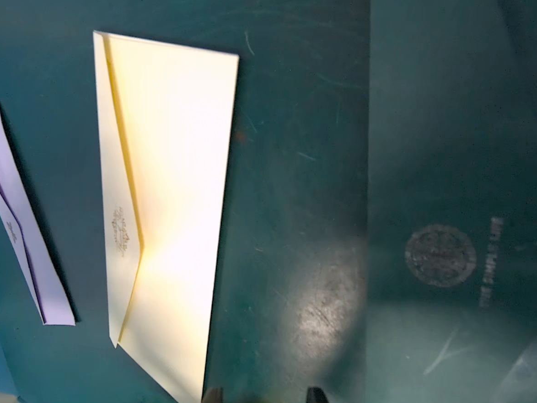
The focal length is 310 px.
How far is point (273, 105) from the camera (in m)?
0.131
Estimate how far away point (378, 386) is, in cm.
13.3
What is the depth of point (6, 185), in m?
0.341
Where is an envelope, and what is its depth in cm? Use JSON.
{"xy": [164, 86], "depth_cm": 16.3}
